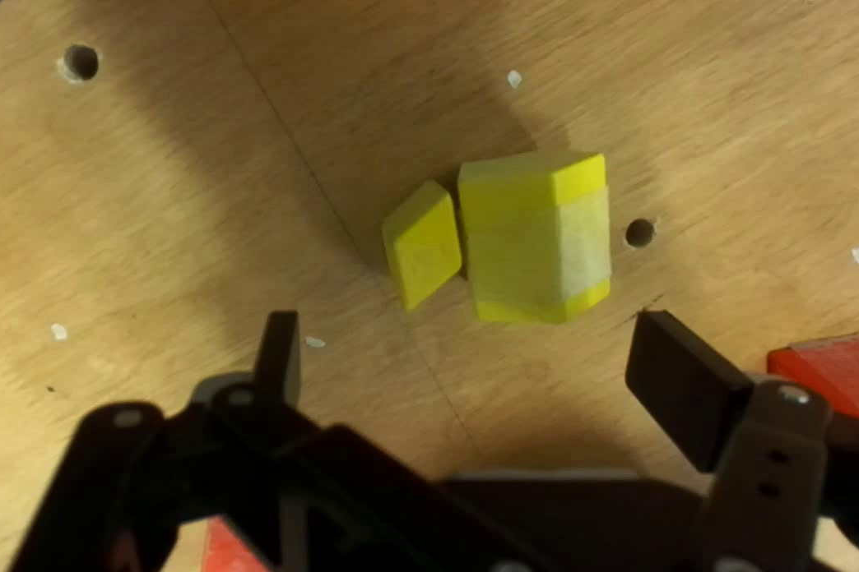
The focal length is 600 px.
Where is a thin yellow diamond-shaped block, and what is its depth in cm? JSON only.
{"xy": [428, 251], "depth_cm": 16.9}
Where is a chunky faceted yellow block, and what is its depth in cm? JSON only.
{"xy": [532, 238], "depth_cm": 15.6}
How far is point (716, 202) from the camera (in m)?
0.189
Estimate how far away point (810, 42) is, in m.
0.178
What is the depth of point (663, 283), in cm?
19.6
